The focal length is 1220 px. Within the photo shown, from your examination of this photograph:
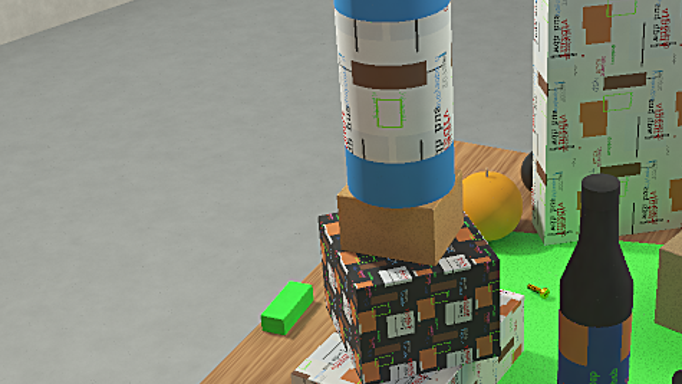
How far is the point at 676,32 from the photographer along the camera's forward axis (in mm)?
1206

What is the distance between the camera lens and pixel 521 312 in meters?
1.117

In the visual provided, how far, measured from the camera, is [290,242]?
2623 millimetres

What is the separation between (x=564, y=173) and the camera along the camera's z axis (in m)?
1.265

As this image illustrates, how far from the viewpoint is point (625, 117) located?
124.3cm

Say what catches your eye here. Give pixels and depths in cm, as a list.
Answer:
- bottle (595, 318): 96.8 cm
- box (629, 82): 122.5 cm

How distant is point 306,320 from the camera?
1216 mm

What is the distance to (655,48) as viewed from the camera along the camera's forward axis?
1.211 m

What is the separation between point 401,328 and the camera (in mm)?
993
